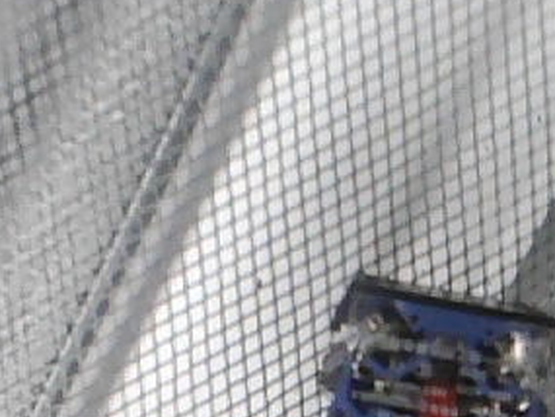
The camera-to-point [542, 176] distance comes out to 10 inches.
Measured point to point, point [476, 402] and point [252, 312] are 5 inches apart.
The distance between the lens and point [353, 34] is 10 inches.
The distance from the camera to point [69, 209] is 11 inches.
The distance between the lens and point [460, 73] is 10 inches.
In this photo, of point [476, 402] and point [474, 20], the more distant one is point [474, 20].
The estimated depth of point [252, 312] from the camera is 11 inches.
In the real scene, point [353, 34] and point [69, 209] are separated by 4 inches, point to point.
